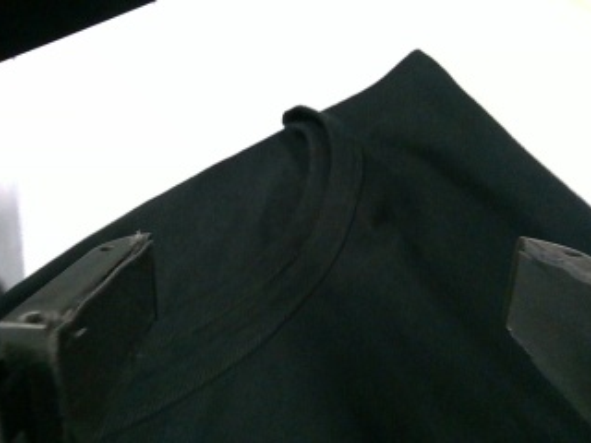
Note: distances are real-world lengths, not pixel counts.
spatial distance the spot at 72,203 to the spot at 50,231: 2.1 cm
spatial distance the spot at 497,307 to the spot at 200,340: 13.7 cm
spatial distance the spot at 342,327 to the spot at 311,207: 6.6 cm
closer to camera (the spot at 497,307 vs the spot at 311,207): The spot at 497,307
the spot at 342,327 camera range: 18.4 cm
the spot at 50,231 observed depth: 23.8 cm
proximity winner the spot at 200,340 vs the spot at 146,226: The spot at 200,340
